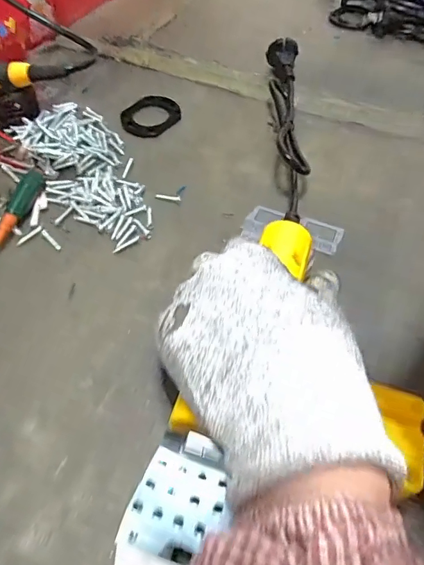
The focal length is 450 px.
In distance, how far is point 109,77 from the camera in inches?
17.97

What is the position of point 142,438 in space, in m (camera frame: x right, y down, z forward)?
(-0.040, 0.088, 0.255)

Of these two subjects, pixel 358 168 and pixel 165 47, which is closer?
pixel 358 168

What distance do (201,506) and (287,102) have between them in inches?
14.43

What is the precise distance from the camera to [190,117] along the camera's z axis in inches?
16.70

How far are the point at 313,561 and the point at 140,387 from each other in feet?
0.505

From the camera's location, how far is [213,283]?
0.729 ft

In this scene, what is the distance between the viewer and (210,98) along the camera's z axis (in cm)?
44.1

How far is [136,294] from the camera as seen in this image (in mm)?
311

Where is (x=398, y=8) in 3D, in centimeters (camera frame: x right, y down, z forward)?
(20.9, -31.0, 51.0)

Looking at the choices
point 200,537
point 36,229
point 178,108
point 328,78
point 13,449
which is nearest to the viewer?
point 200,537

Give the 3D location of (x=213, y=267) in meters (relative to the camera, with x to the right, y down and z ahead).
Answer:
(0.000, -0.008, 0.228)

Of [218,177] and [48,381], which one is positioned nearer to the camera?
[48,381]

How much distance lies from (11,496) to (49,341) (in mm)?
90

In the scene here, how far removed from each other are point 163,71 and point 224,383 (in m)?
0.392

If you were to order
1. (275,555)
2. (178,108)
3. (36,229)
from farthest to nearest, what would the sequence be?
(178,108) → (36,229) → (275,555)

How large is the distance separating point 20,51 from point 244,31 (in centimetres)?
26.1

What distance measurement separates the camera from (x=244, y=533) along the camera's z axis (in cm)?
14.8

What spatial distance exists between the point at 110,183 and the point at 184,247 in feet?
0.296

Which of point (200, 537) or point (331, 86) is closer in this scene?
point (200, 537)

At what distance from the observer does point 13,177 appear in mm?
371

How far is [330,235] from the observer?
0.347 meters

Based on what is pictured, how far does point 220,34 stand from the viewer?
1.703 feet
